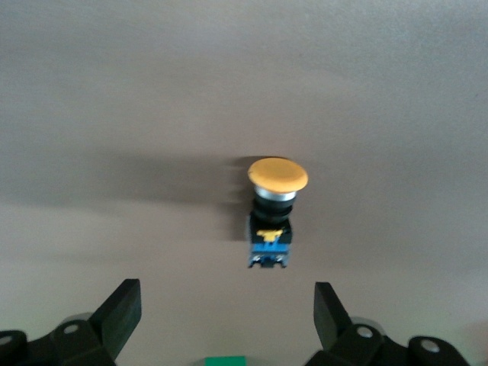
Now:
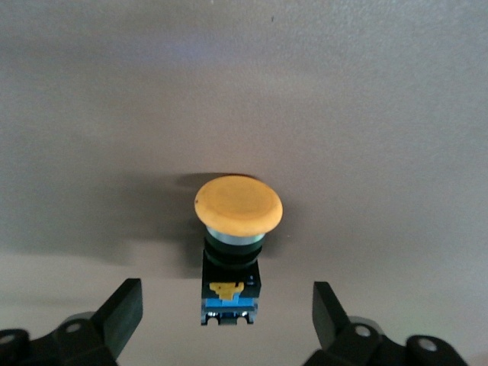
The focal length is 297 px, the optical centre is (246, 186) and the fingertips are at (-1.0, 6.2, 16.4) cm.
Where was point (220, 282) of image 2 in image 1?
[265, 229]
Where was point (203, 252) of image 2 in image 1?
[251, 213]
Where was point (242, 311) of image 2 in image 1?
[278, 256]
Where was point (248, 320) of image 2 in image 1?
[282, 265]
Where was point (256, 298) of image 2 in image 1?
[289, 244]
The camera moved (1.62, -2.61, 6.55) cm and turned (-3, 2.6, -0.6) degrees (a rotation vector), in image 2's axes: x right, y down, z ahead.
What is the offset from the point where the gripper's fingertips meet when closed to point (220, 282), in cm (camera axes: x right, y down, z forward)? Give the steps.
Same point in image 1: (265, 229)
Lens distortion: small
Without the rotation = (265, 229) rotated by (3, -2.6, 0.6) degrees = (251, 213)
Disparity in y = 213 - 282 = -69 px
Pixels from centre = 213 - 186 = 27 px
Depth = (focal length * move down - pixels from centre * move ahead) / disparity = (297 * (-2.61) - 27 * 6.55) / (-69) = (-775.17 - 176.85) / (-69) = -952.02 / (-69) = 13.8 cm
Right of the camera = (x - centre x) * depth / focal length = (220 - 246) * 13.8 / 297 = -1.2 cm
Down from the camera = (y - centre y) * depth / focal length = (282 - 186) * 13.8 / 297 = 4.5 cm
Offset = (right, down, depth) - fingertips = (-1.2, 4.5, 13.8) - (-1.0, 6.2, 16.4) = (-0.2, -1.7, -2.6) cm
Would closing now pinch that exact spot? no
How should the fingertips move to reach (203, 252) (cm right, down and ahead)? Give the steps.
Same point in image 1: (251, 213)
Lens distortion: small
Without the rotation = (251, 213) rotated by (3, -2.6, 0.6) degrees = (237, 197)
Disparity in y = 197 - 252 = -55 px
Pixels from centre = 197 - 186 = 11 px
Depth = (focal length * move down - pixels from centre * move ahead) / disparity = (297 * (-2.61) - 11 * 6.55) / (-55) = (-775.17 - 72.05) / (-55) = -847.22 / (-55) = 15.4 cm
Right of the camera = (x - centre x) * depth / focal length = (203 - 246) * 15.4 / 297 = -2.2 cm
Down from the camera = (y - centre y) * depth / focal length = (252 - 186) * 15.4 / 297 = 3.4 cm
Offset = (right, down, depth) - fingertips = (-2.2, 3.4, 15.4) - (-1.0, 6.2, 16.4) = (-1.2, -2.8, -1.0) cm
Would closing now pinch that exact spot? no
